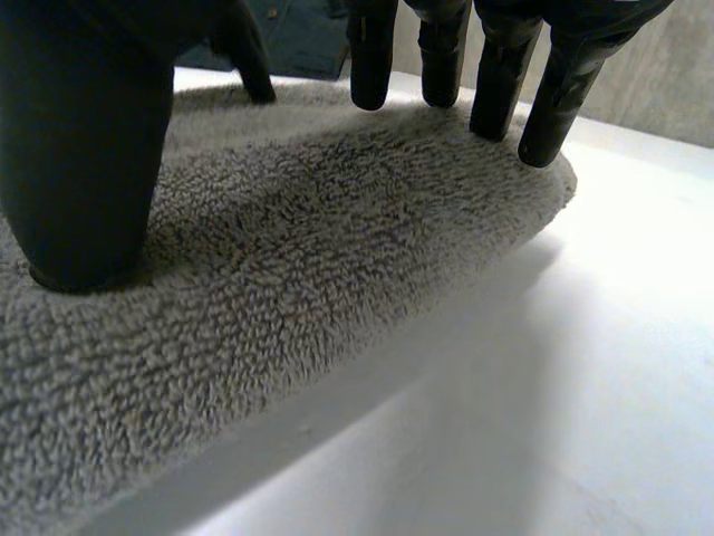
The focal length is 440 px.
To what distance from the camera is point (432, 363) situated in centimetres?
14.8

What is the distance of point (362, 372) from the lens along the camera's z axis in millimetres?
142

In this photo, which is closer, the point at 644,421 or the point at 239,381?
the point at 239,381

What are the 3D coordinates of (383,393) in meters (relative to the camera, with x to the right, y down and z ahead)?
(0.009, 0.039, 0.134)

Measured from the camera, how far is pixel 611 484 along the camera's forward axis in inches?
4.60

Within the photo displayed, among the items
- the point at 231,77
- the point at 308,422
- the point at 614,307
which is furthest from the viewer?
the point at 231,77

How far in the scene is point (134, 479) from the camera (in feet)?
0.26

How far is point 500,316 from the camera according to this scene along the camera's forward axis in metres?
0.17

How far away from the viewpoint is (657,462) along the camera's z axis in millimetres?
124

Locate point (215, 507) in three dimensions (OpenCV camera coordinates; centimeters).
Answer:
(-3.2, 5.7, 10.2)

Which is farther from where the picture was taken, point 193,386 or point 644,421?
point 644,421

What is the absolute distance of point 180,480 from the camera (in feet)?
0.35

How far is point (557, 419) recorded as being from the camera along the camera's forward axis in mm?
134

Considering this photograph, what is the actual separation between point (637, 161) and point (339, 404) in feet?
1.29

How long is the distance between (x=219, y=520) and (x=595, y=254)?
21.1 cm

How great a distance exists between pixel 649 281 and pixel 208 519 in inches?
8.39
